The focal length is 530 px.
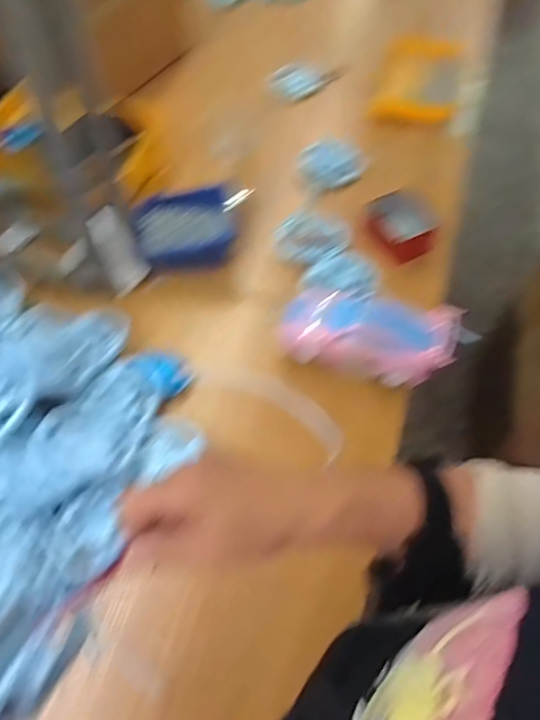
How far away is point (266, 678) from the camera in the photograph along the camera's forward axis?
50.5 cm

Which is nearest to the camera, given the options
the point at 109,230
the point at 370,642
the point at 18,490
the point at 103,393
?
the point at 370,642

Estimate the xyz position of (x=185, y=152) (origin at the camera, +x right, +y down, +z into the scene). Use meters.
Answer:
(-0.130, -0.320, 0.821)

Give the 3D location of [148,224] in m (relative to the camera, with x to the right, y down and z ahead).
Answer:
(-0.163, -0.182, 0.717)

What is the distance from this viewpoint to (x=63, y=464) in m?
0.539

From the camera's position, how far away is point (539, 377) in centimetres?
98.0

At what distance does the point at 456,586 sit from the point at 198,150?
703 millimetres

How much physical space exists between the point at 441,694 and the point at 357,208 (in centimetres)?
71.5

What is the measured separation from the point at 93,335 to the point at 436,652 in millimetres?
555

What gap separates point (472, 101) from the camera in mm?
902

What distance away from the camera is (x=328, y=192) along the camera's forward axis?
2.713ft

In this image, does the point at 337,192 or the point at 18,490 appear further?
the point at 337,192

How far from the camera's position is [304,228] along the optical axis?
0.794 metres

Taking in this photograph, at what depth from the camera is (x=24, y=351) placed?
21.78 inches

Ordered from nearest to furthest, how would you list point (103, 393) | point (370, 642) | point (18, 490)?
point (370, 642)
point (18, 490)
point (103, 393)

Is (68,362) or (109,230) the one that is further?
(109,230)

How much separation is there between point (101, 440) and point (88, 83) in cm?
36.9

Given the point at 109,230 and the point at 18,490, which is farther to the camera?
the point at 109,230

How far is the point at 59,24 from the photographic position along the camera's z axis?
495 mm

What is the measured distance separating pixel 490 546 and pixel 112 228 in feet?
1.848

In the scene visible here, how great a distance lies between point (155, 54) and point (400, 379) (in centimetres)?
68.4

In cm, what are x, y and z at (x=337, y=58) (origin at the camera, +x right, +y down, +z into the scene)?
(16.4, -73.7, 130.7)

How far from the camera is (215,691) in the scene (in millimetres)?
494
